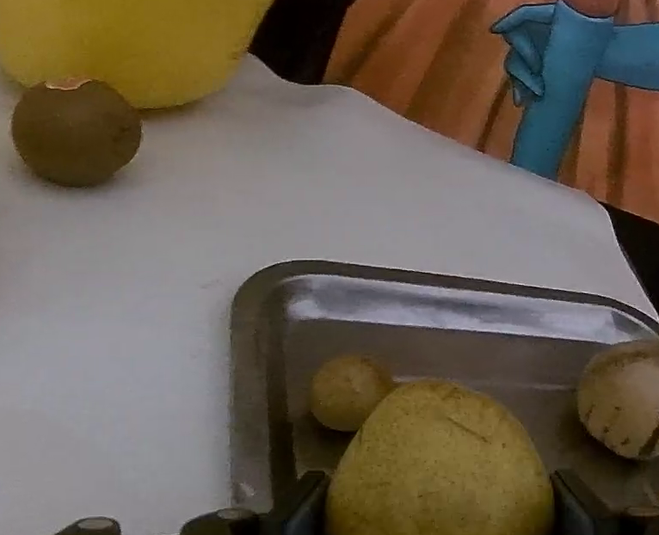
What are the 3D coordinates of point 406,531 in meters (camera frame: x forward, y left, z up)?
(0.109, -0.013, -0.048)

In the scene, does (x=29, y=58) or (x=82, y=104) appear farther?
(x=29, y=58)

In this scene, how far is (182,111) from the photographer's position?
38.3cm

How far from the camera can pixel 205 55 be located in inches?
13.47

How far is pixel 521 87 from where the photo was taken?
27.07 inches

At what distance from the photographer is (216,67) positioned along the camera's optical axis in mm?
359

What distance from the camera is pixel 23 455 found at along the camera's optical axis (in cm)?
16.3

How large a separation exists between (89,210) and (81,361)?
94 millimetres

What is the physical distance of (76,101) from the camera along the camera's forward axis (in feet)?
0.856

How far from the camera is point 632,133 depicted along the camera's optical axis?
699 mm

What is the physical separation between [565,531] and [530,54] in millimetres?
651

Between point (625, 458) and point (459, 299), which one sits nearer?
point (625, 458)

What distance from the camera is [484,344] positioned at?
10.25 inches

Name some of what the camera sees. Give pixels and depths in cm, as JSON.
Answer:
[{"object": "yellow bowl", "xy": [122, 19], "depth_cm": 29.2}, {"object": "large yellow-green pear", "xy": [440, 513], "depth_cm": 10.9}, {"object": "metal tray", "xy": [433, 294], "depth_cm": 26.4}, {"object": "brown kiwi-like fruit", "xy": [76, 131], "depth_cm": 26.1}]

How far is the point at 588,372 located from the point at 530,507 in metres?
0.124

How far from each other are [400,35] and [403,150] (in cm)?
29.9

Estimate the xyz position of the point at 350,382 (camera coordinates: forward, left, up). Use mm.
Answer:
(195, -6, -35)

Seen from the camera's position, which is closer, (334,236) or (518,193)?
(334,236)
